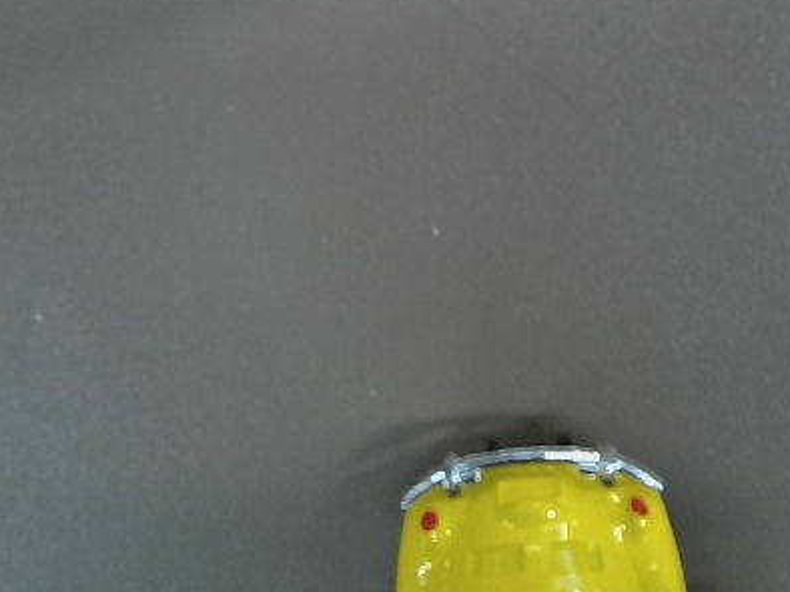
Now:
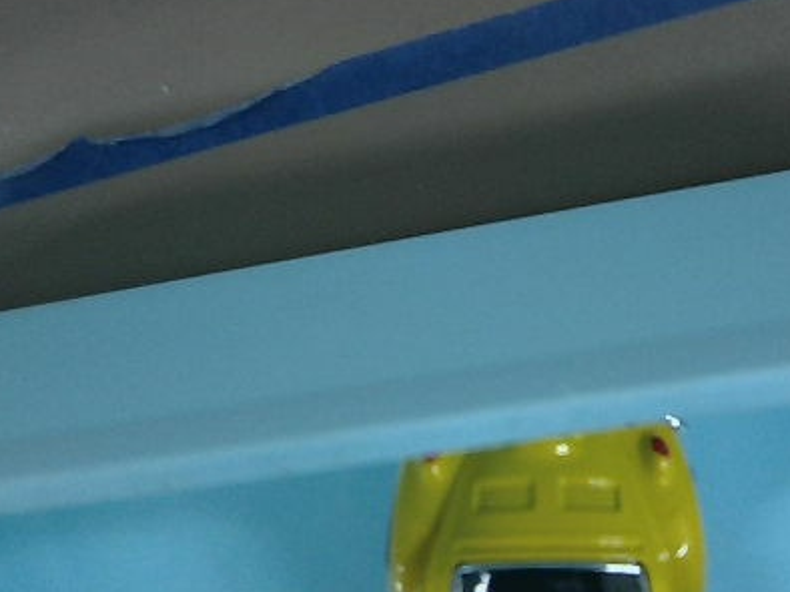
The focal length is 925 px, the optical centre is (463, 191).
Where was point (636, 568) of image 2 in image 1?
moved
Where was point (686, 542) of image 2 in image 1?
moved
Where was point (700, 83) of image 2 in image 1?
out of view
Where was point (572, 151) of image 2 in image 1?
out of view
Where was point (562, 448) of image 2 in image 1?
moved
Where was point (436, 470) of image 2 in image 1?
moved
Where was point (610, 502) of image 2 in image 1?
moved
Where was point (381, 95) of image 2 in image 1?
out of view
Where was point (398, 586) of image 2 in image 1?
moved
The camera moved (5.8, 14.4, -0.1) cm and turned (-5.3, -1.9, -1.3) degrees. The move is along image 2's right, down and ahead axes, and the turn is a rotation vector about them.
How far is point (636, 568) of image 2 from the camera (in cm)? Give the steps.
Same point in image 1: it moved, so can't triangulate
Estimated depth ~ 11.9 cm
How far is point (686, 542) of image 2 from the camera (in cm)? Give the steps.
Same point in image 1: it moved, so can't triangulate
Estimated depth ~ 12.7 cm
